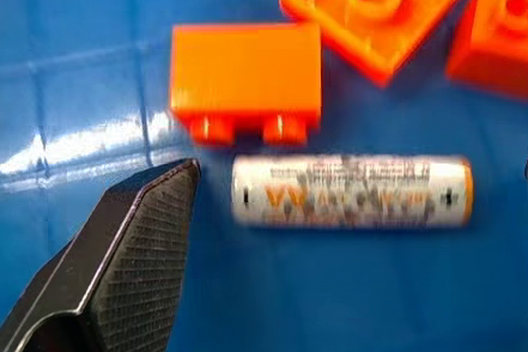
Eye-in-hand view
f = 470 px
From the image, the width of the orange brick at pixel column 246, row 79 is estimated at 3.0 centimetres.
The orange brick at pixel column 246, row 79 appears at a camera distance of 9.4 centimetres.
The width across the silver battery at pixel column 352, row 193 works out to 1.5 centimetres.
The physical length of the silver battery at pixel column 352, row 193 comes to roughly 4.9 centimetres.
